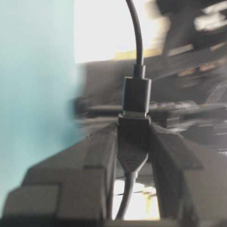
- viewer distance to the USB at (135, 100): 0.160m
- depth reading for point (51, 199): 0.071m
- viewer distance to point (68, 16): 0.489m
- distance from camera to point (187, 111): 0.542m
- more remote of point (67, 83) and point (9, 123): point (67, 83)
